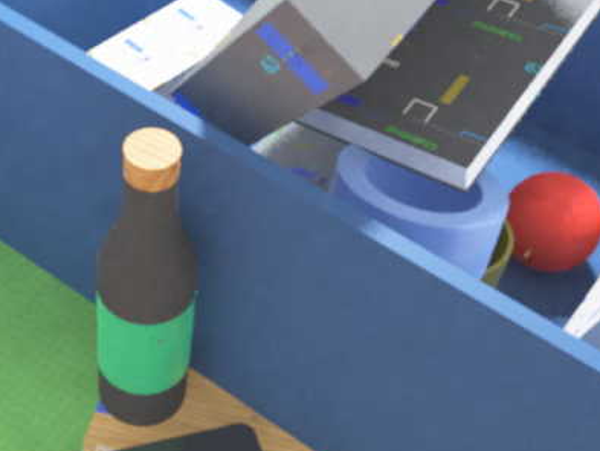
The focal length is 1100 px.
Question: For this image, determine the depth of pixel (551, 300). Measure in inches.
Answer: 33.3 inches.

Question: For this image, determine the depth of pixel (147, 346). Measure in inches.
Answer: 25.9 inches.

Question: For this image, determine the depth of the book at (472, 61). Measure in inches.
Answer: 28.3 inches.

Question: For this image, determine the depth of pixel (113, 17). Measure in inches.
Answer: 36.1 inches.

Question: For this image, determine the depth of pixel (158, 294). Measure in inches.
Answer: 24.6 inches.

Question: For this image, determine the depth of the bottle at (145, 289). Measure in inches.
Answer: 24.4 inches.

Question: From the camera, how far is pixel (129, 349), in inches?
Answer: 26.0 inches.

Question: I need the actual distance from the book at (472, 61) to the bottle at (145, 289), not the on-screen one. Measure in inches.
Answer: 10.3 inches.

